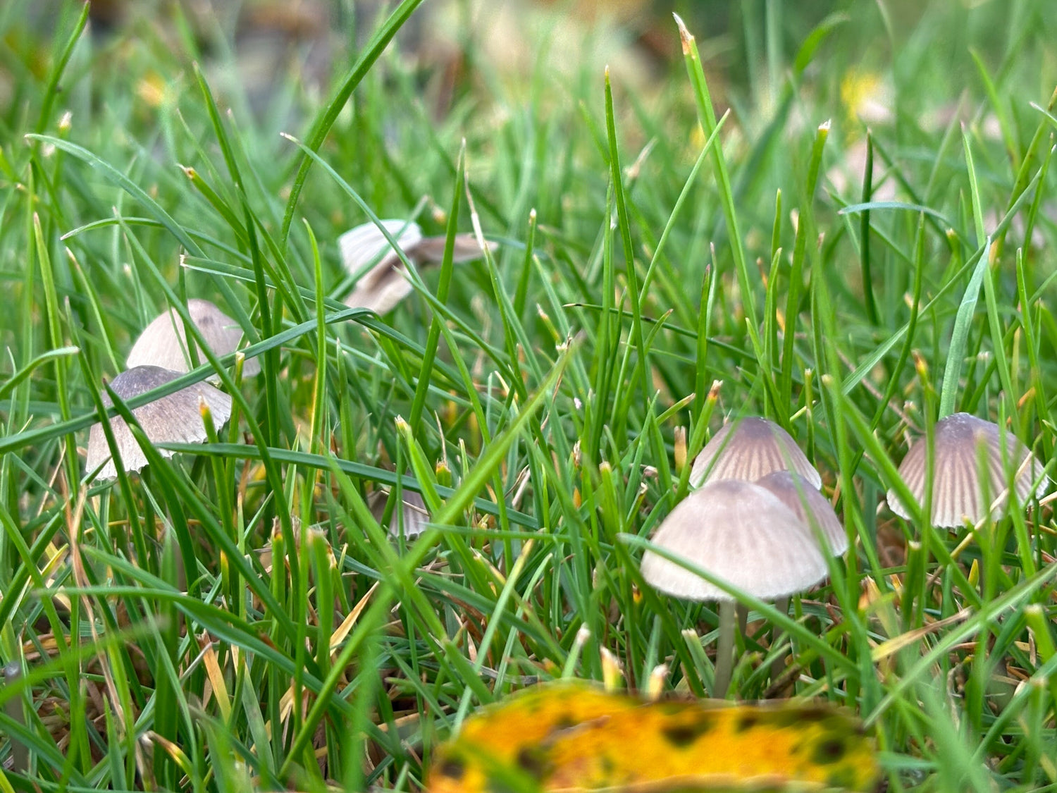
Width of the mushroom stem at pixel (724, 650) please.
0.2 centimetres.

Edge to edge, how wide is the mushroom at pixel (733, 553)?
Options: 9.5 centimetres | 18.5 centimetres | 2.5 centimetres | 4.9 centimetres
2.5 centimetres

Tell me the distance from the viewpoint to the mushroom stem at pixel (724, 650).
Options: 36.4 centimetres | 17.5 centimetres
17.5 centimetres

